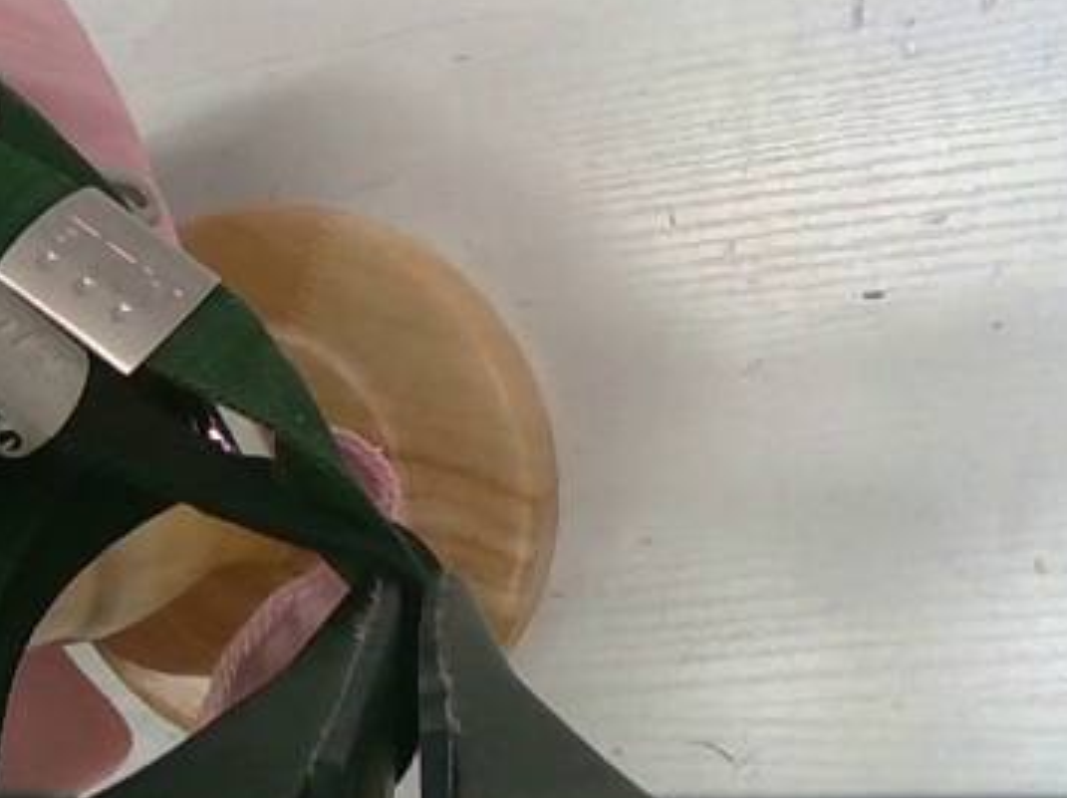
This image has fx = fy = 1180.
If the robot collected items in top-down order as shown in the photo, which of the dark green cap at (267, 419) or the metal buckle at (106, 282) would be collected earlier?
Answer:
the metal buckle
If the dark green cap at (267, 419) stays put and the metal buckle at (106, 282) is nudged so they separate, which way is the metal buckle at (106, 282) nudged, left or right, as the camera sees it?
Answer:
left
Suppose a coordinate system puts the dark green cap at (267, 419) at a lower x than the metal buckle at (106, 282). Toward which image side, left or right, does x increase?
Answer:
left
